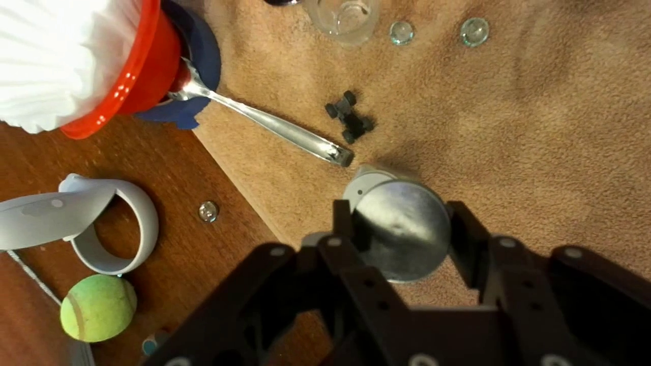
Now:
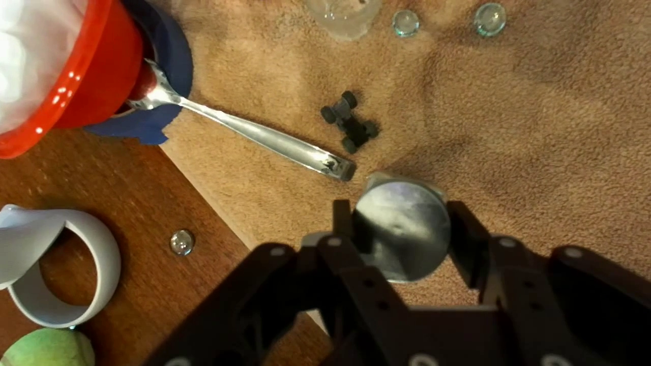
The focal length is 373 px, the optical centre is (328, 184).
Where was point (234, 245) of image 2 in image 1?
[251, 216]
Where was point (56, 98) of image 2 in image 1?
[116, 94]
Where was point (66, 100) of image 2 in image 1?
[124, 95]
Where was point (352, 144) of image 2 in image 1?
[351, 136]
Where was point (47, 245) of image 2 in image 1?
[102, 209]
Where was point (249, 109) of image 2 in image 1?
[267, 102]
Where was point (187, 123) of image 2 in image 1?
[215, 112]
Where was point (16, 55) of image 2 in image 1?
[88, 62]
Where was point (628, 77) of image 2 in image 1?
[592, 87]
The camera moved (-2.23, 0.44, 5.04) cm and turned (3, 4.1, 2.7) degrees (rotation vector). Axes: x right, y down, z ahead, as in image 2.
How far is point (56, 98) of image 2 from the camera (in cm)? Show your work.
In image 1: (116, 94)
Lens distortion: small
With the camera's turn undone = (116, 94) rotated by (-3, -4.1, -2.7) degrees = (78, 122)
Disparity in y = 122 - 98 = 24 px
Pixels from centre = 122 - 184 = -62 px
Depth = (focal length * move down - pixels from centre * move ahead) / disparity = (373 * 0.44 - (-62) * 5.04) / 24 = (164.12 - (-312.48)) / 24 = 476.6 / 24 = 19.9 cm
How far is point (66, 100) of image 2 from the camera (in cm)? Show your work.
In image 1: (124, 95)
Lens distortion: small
With the camera's turn undone = (124, 95) rotated by (-3, -4.1, -2.7) degrees = (87, 123)
Disparity in y = 123 - 100 = 23 px
Pixels from centre = 123 - 184 = -61 px
Depth = (focal length * move down - pixels from centre * move ahead) / disparity = (373 * 0.44 - (-61) * 5.04) / 23 = (164.12 - (-307.44)) / 23 = 471.56 / 23 = 20.5 cm
